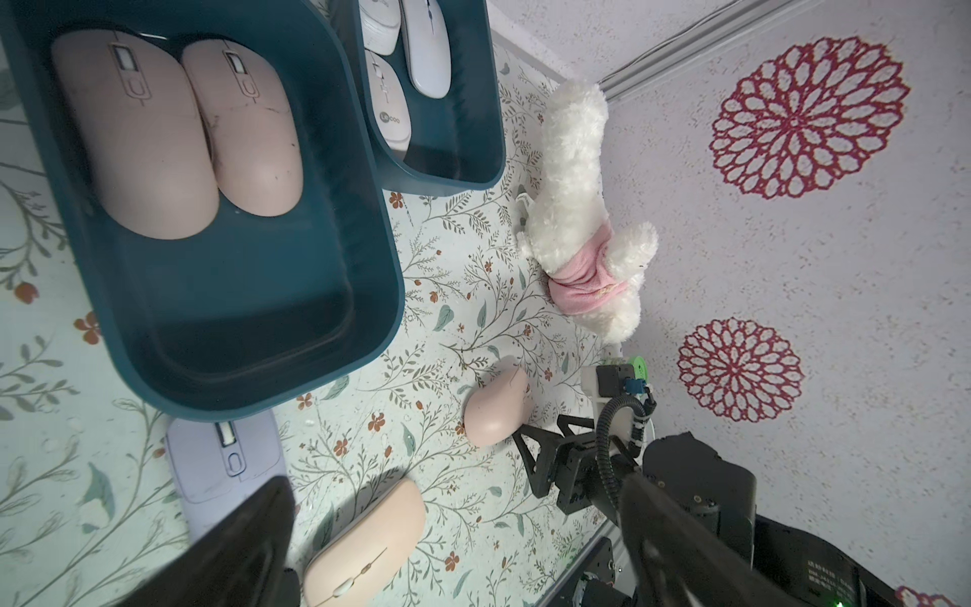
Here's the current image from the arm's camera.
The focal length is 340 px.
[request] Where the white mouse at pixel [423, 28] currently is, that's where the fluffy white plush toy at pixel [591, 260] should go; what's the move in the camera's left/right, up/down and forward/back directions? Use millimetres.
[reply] 198 mm left, 225 mm up and 50 mm back
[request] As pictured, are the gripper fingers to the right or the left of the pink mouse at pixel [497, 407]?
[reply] left
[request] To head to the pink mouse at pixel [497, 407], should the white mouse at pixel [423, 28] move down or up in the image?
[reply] down
